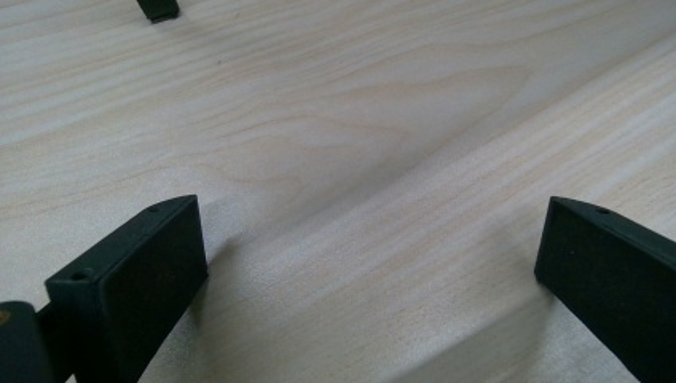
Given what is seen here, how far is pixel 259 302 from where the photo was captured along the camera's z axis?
126 millimetres

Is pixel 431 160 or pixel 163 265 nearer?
pixel 163 265

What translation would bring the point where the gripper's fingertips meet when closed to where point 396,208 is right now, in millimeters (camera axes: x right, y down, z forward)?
(14, -1, 27)

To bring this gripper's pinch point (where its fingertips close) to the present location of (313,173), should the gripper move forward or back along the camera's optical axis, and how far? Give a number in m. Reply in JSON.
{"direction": "forward", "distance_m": 0.034}

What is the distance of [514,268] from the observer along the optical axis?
0.432ft

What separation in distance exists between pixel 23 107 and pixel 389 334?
20.2cm

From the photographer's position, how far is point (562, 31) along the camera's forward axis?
7.32 inches

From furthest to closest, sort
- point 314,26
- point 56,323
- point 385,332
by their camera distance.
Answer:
point 314,26
point 385,332
point 56,323

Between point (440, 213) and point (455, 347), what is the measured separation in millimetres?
51

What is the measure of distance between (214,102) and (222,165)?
37mm

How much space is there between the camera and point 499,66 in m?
0.174

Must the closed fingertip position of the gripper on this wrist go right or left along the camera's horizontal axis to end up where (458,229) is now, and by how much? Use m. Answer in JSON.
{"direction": "right", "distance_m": 0.039}

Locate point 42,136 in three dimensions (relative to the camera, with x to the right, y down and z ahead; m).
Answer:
(-0.139, -0.026, 0.161)

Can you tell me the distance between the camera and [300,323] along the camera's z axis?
124 mm

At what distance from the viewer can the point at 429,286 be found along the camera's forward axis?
0.129 metres

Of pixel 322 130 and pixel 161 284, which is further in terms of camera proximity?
pixel 322 130

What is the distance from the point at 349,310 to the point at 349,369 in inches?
0.76

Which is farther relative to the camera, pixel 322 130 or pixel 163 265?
pixel 322 130

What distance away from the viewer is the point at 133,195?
0.479ft

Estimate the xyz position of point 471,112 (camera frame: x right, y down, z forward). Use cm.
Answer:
(6.2, -3.7, 16.1)

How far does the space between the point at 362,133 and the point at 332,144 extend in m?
0.015

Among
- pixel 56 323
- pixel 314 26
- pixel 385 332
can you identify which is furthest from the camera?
pixel 314 26

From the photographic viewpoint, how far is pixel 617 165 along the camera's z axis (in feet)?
0.482

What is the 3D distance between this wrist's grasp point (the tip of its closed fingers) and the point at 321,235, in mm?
29

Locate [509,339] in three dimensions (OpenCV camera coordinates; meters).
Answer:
(0.060, 0.052, 0.121)

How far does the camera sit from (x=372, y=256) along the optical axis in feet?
0.440

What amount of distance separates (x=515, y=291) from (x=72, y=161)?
0.194 m
